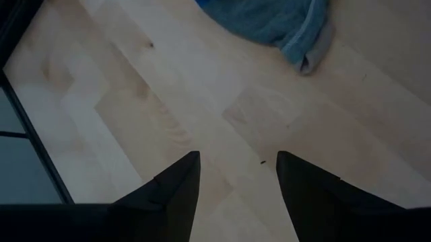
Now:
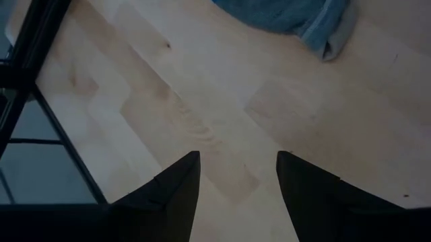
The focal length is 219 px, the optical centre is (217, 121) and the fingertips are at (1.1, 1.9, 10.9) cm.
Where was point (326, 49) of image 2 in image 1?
[303, 64]
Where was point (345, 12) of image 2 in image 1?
[322, 31]
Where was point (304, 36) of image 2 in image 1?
[284, 49]
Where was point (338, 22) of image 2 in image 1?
[315, 39]
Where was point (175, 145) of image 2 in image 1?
[151, 147]
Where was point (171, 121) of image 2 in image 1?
[148, 121]
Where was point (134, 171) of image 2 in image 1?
[107, 173]
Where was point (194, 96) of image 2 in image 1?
[173, 98]
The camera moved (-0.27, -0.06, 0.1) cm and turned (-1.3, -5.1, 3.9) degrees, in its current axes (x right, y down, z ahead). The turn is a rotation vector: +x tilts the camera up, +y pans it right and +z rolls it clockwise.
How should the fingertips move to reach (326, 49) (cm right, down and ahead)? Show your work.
In image 1: (303, 64)
Lens distortion: small
With the camera's turn undone = (303, 64) rotated by (1.3, 5.1, -3.9) degrees = (323, 50)
Shift in x = 323 − 326 = -3 px, too small to triangulate
Depth ≈ 19.4 cm
Right of the camera ≈ 9.8 cm
Down from the camera ≈ -6.5 cm
Offset = (right, down, depth) − fingertips = (9.8, -6.5, 19.4) − (1.1, 1.9, 10.9) = (8.7, -8.4, 8.5) cm
Between the fingers? no
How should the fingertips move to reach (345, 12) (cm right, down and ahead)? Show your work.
In image 1: (322, 31)
Lens distortion: small
With the camera's turn undone = (322, 31) rotated by (1.3, 5.1, -3.9) degrees = (341, 13)
Shift in x = 341 − 345 = -4 px, too small to triangulate
Depth ≈ 18.3 cm
Right of the camera ≈ 10.8 cm
Down from the camera ≈ -9.3 cm
Offset = (right, down, depth) − fingertips = (10.8, -9.3, 18.3) − (1.1, 1.9, 10.9) = (9.7, -11.2, 7.4) cm
Between the fingers? no
